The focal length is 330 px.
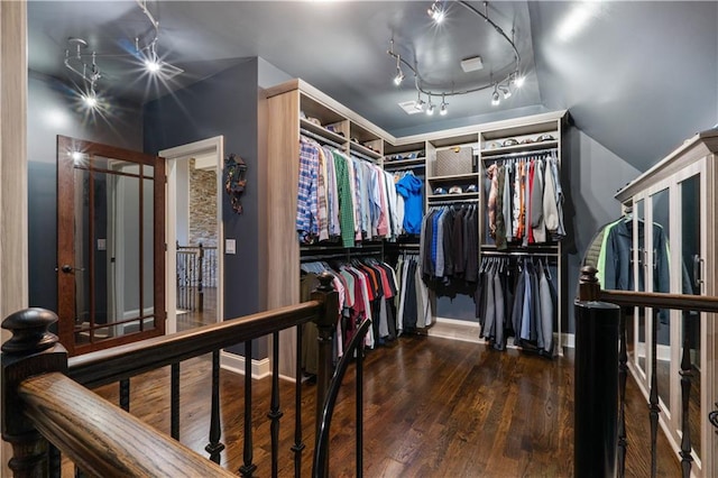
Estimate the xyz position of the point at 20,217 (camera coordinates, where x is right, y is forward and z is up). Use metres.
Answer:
(-1.14, 1.11, 0.07)

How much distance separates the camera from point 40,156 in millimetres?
2979

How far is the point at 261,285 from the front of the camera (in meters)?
2.77

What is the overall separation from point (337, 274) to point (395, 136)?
2.60 meters

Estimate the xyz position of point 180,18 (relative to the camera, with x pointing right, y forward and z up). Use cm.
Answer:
(-128, 236, 158)

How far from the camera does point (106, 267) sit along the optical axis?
330 centimetres

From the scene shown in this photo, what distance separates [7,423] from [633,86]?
10.3 ft

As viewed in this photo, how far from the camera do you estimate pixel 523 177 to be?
3139 millimetres

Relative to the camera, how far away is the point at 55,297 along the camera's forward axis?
3.00 meters

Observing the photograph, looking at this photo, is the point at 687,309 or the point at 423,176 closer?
the point at 687,309

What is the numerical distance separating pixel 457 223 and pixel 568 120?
5.01 feet

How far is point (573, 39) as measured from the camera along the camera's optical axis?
2.14 metres

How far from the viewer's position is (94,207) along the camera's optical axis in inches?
125

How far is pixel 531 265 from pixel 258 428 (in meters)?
2.77

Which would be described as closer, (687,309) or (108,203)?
(687,309)

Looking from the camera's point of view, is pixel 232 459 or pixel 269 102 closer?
pixel 232 459

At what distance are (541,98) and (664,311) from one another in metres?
2.48

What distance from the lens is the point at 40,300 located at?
9.63 ft

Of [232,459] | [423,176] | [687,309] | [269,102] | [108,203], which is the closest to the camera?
[687,309]

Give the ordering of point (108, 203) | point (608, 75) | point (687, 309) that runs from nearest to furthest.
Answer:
1. point (687, 309)
2. point (608, 75)
3. point (108, 203)

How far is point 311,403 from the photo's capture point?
2330mm

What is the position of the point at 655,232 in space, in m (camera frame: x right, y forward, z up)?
(1.84, 2.04, 0.04)

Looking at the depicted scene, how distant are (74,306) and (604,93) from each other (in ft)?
15.7
